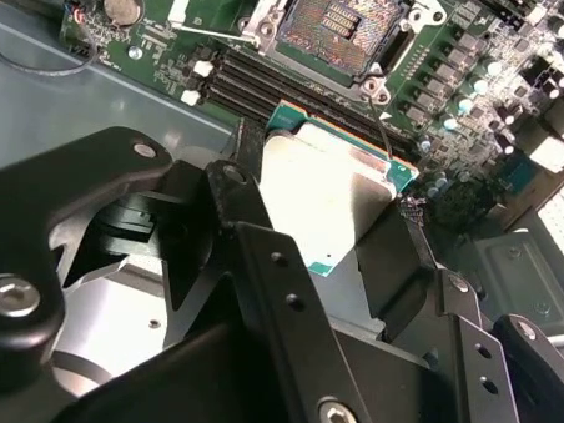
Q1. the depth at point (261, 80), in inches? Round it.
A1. Point (261, 80) sits about 12 inches away.

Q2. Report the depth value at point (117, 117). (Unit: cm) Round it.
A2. Around 27 centimeters.

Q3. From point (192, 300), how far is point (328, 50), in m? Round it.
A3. Somewhere around 0.22 meters.

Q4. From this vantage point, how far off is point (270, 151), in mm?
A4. I'd say 146 millimeters.

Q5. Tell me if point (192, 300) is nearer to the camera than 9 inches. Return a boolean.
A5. True

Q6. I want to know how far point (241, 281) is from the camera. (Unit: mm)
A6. 85 millimeters.

